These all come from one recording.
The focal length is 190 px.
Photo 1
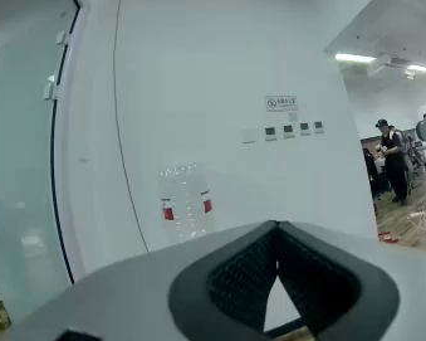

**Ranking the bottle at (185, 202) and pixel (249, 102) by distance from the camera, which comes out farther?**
Pixel (249, 102)

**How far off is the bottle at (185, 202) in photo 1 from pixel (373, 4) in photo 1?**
1.73 meters

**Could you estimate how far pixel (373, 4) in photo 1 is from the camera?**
0.65 meters

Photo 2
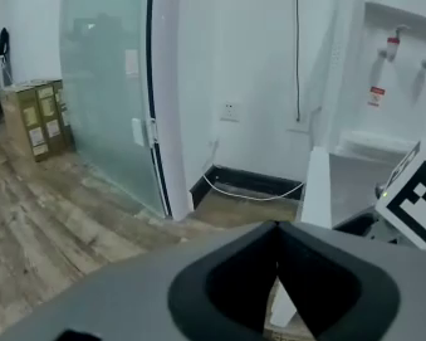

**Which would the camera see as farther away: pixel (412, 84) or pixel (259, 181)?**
Pixel (259, 181)

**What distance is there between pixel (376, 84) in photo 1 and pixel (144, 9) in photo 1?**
5.53 meters

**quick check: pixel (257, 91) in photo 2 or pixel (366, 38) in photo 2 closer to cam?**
Pixel (366, 38) in photo 2

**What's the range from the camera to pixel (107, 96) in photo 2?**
0.63 meters

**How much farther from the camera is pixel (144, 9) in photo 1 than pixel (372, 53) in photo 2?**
0.95 meters

